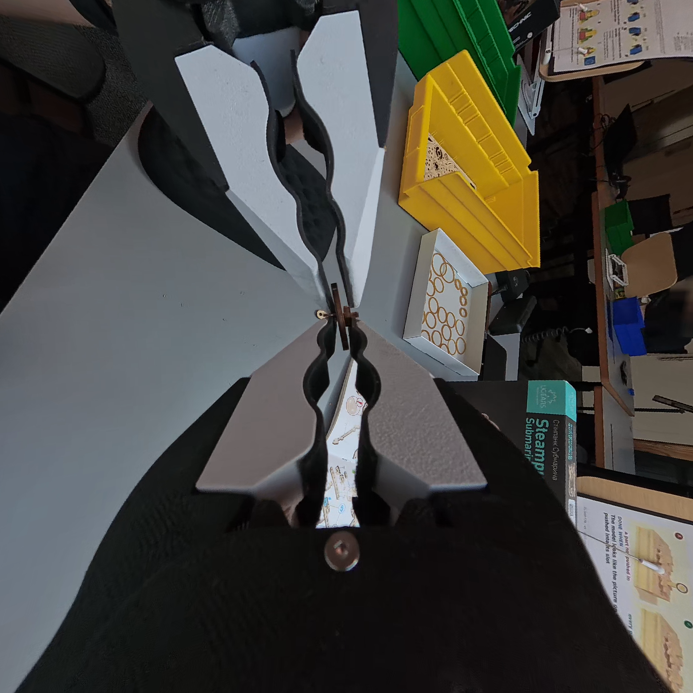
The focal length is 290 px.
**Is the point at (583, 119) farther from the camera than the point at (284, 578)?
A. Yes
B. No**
A. Yes

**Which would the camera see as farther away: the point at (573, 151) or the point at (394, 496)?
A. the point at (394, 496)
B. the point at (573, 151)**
B. the point at (573, 151)

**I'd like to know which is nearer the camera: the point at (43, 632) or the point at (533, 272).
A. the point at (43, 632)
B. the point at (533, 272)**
A. the point at (43, 632)

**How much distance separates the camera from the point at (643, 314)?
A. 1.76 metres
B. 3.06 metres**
A. 1.76 metres

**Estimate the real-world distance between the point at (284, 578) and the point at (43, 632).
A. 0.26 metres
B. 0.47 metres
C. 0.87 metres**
A. 0.26 metres

